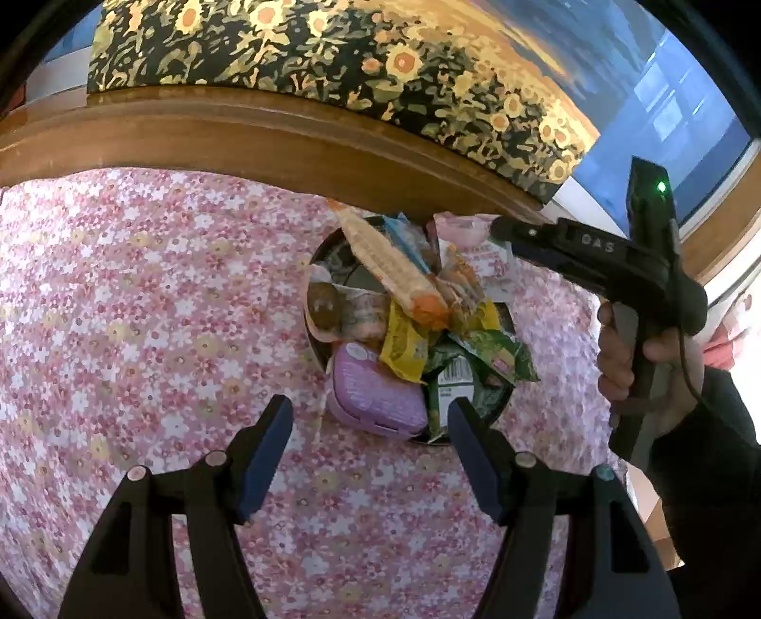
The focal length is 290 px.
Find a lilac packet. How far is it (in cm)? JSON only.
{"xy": [365, 398], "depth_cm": 13.4}
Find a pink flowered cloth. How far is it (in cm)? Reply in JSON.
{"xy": [151, 325], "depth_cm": 13.2}
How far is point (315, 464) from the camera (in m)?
0.14
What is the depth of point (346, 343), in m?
0.16
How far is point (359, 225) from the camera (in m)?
0.17
